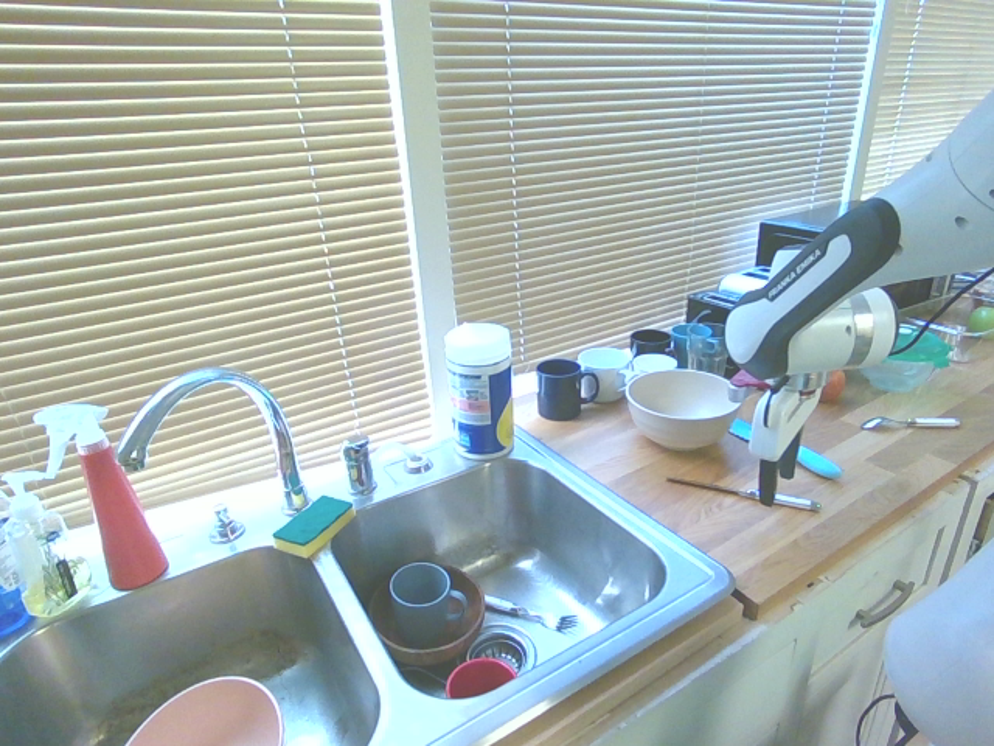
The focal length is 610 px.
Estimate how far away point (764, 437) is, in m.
0.76
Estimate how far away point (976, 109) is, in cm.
43.7
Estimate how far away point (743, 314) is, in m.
0.67
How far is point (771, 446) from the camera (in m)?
0.76
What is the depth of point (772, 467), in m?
0.81
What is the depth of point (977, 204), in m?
0.45
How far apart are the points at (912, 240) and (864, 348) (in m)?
0.19
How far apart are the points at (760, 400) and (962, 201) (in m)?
0.35
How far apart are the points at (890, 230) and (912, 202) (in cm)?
2.5
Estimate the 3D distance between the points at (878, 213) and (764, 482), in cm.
42.9
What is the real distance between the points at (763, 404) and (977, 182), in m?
0.37
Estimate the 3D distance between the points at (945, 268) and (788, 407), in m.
0.29
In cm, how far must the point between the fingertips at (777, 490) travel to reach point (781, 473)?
4.1
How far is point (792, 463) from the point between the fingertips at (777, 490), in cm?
4.8
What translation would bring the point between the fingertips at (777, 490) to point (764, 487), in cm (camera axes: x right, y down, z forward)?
-3.8, -1.3, -4.7
